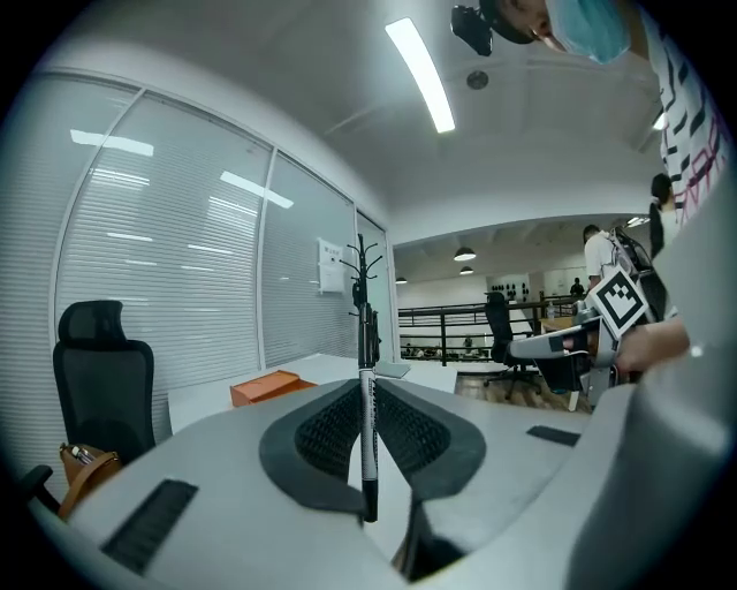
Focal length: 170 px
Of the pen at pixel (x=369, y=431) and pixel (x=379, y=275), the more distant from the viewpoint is pixel (x=379, y=275).
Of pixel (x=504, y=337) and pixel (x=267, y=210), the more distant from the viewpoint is pixel (x=504, y=337).
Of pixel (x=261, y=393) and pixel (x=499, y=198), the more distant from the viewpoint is pixel (x=499, y=198).
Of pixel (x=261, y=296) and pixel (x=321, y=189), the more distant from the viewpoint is pixel (x=321, y=189).
